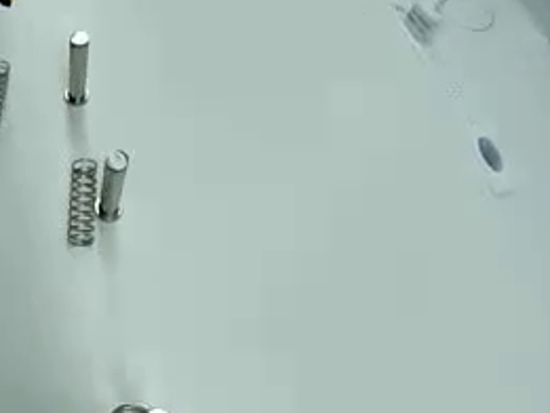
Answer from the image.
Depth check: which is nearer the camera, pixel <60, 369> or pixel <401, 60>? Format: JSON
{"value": "pixel <60, 369>"}

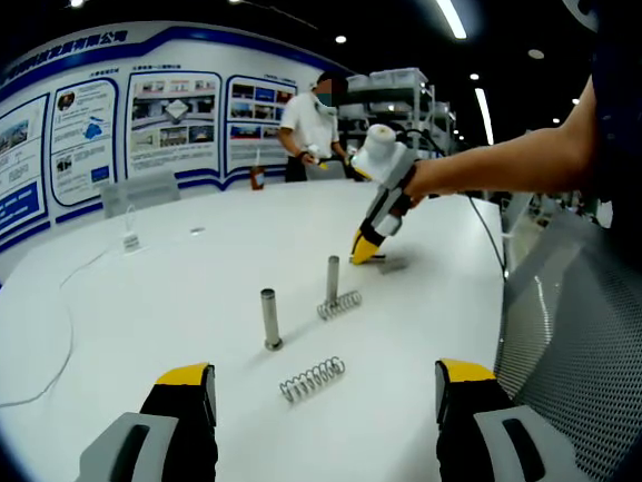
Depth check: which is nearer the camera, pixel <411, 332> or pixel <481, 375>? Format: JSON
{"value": "pixel <481, 375>"}

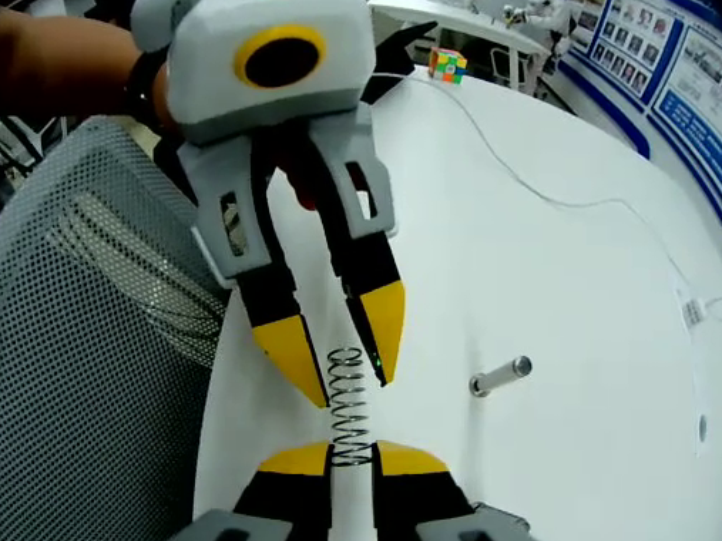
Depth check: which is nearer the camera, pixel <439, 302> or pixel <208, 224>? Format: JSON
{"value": "pixel <208, 224>"}

